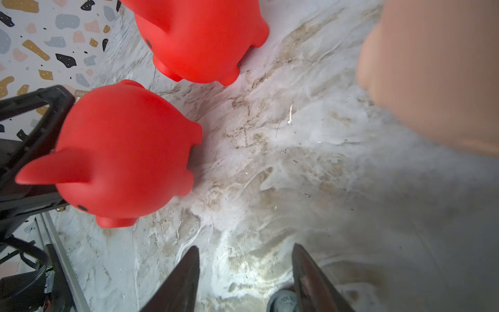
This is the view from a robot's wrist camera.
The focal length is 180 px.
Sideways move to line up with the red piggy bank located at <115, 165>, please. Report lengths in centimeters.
left by 8.8 cm

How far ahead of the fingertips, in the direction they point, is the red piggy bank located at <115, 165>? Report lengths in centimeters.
3.9 cm

